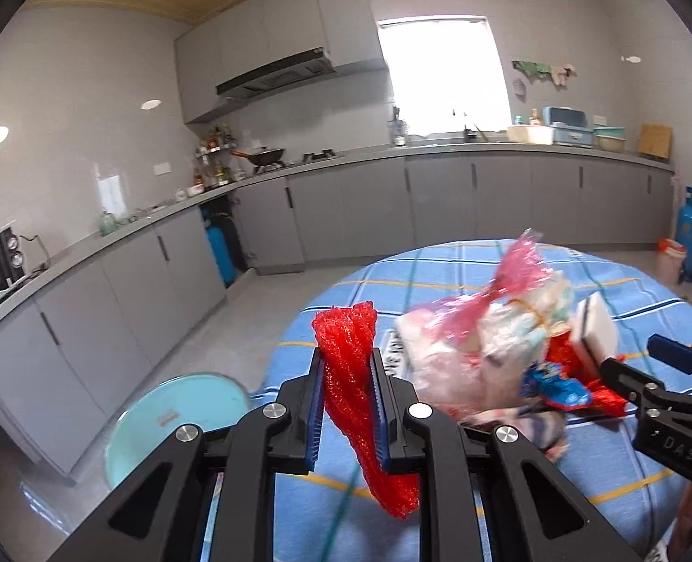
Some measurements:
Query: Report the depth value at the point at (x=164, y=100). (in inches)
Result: 67.5
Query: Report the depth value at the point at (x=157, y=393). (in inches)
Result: 12.5
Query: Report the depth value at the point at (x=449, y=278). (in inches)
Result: 16.8
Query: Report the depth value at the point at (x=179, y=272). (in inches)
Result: 56.5
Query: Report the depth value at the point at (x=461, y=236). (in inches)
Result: 70.6
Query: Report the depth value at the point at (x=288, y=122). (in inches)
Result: 86.3
